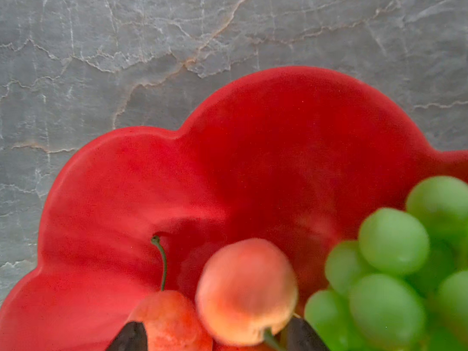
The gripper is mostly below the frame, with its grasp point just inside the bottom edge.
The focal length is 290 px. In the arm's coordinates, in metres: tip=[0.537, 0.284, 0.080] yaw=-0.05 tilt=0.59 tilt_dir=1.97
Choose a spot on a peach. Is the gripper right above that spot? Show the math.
Peach: pixel (179, 340)
Spot straight below the gripper: (232, 309)
Offset right in the image ≈ -0.020 m
Offset up in the image ≈ -0.012 m
Image right, in the arm's axes = (cos(yaw), sin(yaw)) = (cos(-0.05), sin(-0.05)) = (0.999, -0.050)
Image up, in the arm's axes = (-sin(yaw), cos(yaw)) = (0.050, 0.999)
Move = offset right × image right + offset up × image up = -0.020 × (0.999, -0.050) + (-0.012) × (0.050, 0.999) = (-0.021, -0.011) m
Goal = tip + move = (0.537, 0.284) + (-0.021, -0.011) = (0.516, 0.273) m
Distance to move = √((-0.021)² + (-0.011)²) = 0.024 m
Lined up (within 0.02 m)? 0.024 ≥ 0.02, so no
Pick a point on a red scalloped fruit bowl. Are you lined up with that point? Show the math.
Red scalloped fruit bowl: pixel (297, 151)
Spot straight below the gripper: (232, 309)
Offset right in the image ≈ 0.025 m
Offset up in the image ≈ 0.060 m
Image right, in the arm's axes = (cos(yaw), sin(yaw)) = (cos(-0.05), sin(-0.05)) = (0.999, -0.050)
Image up, in the arm's axes = (-sin(yaw), cos(yaw)) = (0.050, 0.999)
Move = offset right × image right + offset up × image up = 0.025 × (0.999, -0.050) + 0.060 × (0.050, 0.999) = (0.028, 0.059) m
Goal = tip + move = (0.537, 0.284) + (0.028, 0.059) = (0.565, 0.343) m
Distance to move = √(0.028² + 0.059²) = 0.065 m
Lined up (within 0.02 m)? 0.065 ≥ 0.02, so no
